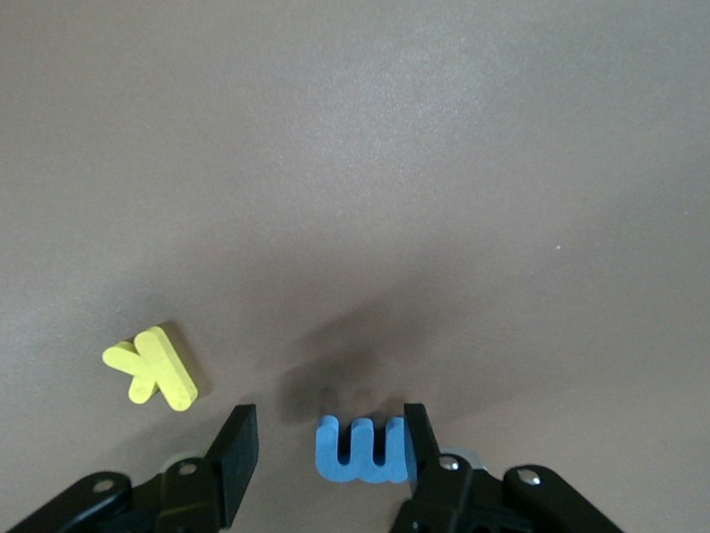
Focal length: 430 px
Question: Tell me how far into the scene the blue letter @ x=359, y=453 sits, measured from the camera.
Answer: 6.5 in.

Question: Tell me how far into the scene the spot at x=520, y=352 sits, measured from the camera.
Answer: 6.6 in.

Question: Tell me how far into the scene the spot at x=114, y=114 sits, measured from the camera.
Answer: 6.0 in.

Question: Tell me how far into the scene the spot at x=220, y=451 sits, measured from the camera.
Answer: 4.9 in.

